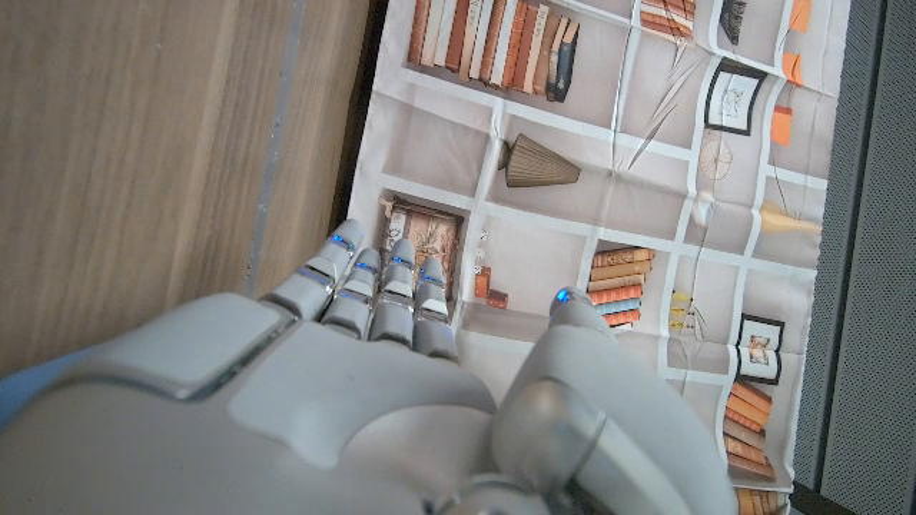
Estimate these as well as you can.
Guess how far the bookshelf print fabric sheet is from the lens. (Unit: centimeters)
54.8 cm
